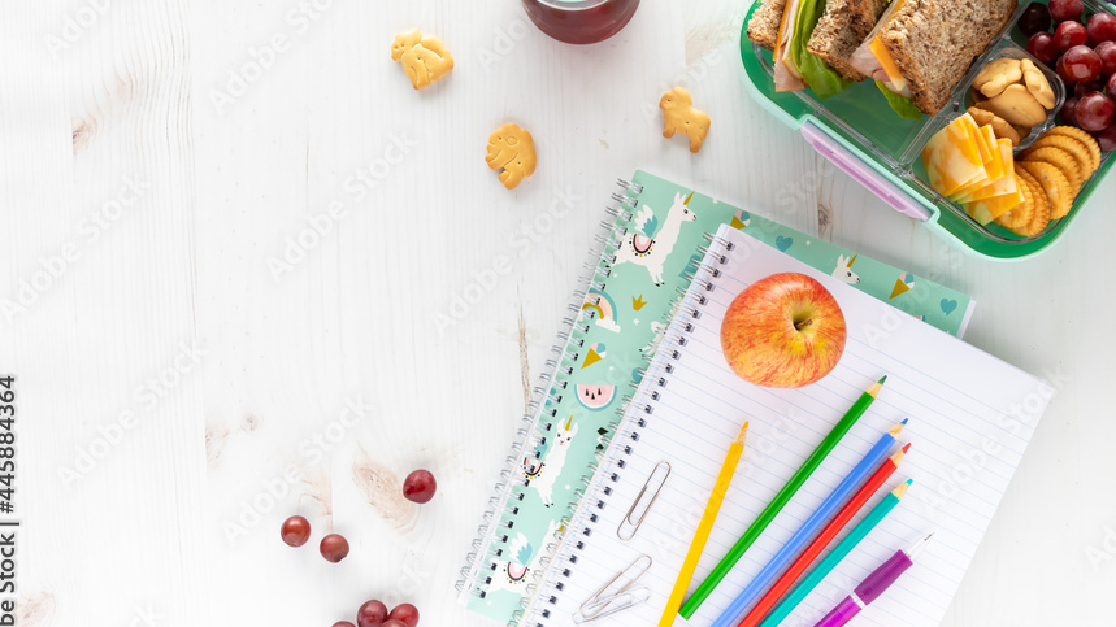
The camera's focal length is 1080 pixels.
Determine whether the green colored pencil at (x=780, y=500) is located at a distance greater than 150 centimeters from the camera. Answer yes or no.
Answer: no
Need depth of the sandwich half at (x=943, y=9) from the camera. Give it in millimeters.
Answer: 530 millimeters
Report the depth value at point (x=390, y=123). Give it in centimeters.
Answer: 62.5 centimeters
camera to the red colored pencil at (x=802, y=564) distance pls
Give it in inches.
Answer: 23.6 inches
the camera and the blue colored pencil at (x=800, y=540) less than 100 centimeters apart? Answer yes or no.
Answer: yes
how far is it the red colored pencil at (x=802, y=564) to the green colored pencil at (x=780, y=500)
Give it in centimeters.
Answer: 3.7 centimeters
